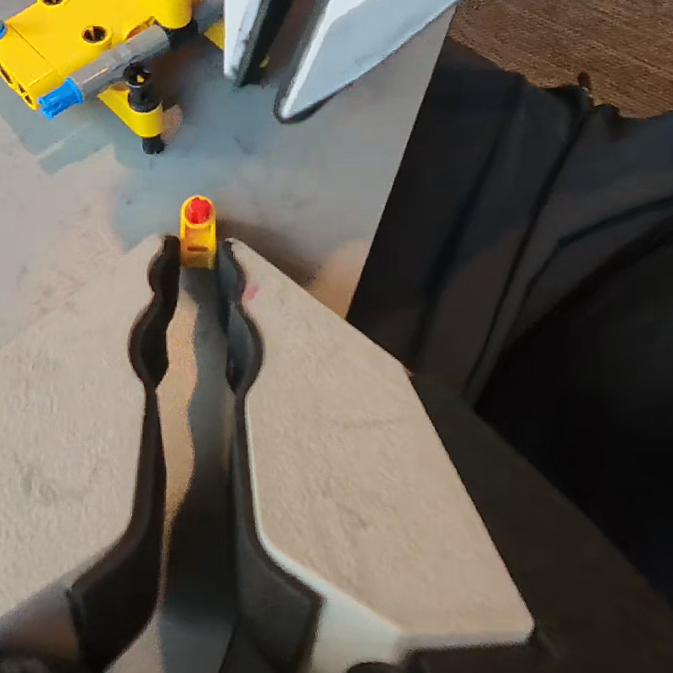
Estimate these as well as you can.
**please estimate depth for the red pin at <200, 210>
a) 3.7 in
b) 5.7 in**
b) 5.7 in

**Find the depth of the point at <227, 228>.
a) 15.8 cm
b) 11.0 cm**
a) 15.8 cm

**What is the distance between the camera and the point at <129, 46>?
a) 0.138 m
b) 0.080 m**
a) 0.138 m

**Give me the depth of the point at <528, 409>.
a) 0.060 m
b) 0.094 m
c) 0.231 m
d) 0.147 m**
c) 0.231 m

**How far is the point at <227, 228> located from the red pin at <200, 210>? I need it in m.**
0.014 m

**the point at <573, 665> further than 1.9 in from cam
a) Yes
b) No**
a) Yes

